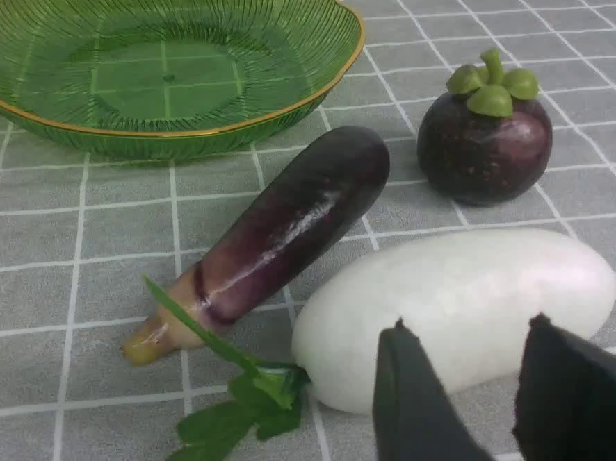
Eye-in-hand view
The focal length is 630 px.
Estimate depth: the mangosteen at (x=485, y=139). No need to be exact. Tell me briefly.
The estimated depth of the mangosteen at (x=485, y=139) from the camera is 30 centimeters.
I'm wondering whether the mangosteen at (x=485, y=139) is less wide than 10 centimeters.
yes
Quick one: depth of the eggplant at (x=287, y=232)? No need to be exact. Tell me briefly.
Looking through the camera, the eggplant at (x=287, y=232) is about 27 centimeters away.
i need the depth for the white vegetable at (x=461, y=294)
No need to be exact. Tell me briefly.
Seen from the camera, the white vegetable at (x=461, y=294) lies at a depth of 22 centimeters.
